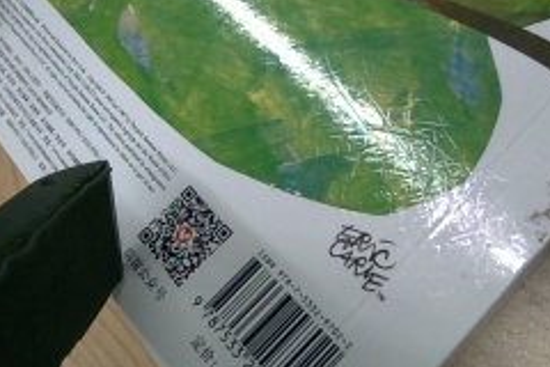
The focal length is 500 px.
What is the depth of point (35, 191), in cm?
7.2
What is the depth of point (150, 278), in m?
0.086
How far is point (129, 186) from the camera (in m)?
0.094
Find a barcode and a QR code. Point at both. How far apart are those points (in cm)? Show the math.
Barcode: pixel (296, 354), depth ≈ 7.5 cm
QR code: pixel (182, 237), depth ≈ 8.7 cm
Difference across the image ≈ 2.6 cm
Depth difference = 8.7 - 7.5 = 1.2 cm
Total distance = √(difference across the image² + depth difference²) = √(2.6² + 1.2²) = 2.9 cm
